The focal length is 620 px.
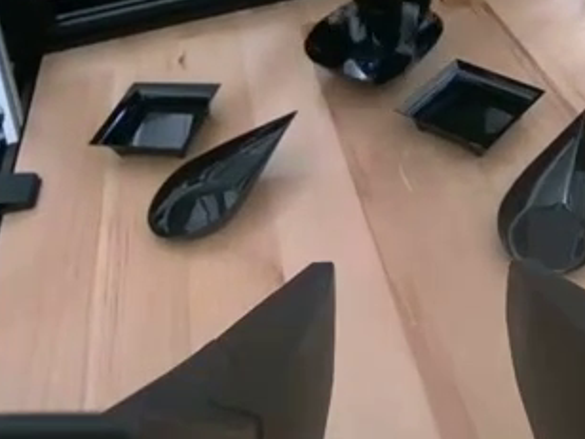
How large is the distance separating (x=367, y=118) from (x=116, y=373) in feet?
0.638

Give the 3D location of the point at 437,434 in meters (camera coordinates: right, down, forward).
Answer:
(0.056, 0.081, 0.234)

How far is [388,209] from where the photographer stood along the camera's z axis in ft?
1.035

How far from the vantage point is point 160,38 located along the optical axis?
0.479 meters

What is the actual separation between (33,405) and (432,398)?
0.168 meters

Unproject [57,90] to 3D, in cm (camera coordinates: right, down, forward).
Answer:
(-16.3, -9.2, 45.4)

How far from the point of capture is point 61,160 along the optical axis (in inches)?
15.61

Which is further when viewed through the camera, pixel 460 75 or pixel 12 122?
pixel 12 122

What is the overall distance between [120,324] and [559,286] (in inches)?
9.65

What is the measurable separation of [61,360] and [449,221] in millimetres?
190

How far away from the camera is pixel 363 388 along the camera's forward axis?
253 mm

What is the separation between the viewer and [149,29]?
1.612 feet

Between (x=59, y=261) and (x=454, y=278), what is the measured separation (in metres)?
0.202

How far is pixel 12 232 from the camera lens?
360 millimetres

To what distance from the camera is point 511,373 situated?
0.244m

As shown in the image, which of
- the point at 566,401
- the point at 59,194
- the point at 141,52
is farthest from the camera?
the point at 141,52

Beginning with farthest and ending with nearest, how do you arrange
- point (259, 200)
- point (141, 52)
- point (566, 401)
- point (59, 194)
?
point (141, 52)
point (59, 194)
point (259, 200)
point (566, 401)

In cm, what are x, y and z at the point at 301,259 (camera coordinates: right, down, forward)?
(0.5, 1.9, 30.5)

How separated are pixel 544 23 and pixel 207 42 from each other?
0.799ft

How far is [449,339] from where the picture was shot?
259 mm

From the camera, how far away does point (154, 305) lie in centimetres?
30.4

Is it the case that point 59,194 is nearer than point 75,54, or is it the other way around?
point 59,194

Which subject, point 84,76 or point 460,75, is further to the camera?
point 84,76
